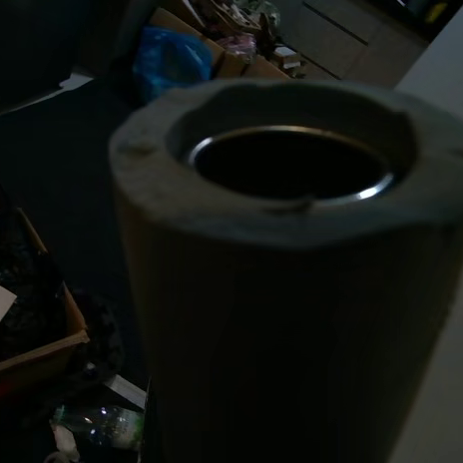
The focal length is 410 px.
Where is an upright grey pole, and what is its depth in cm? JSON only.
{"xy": [292, 273], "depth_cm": 6.3}
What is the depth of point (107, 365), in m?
0.715
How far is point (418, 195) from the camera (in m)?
0.065
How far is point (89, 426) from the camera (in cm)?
64.4
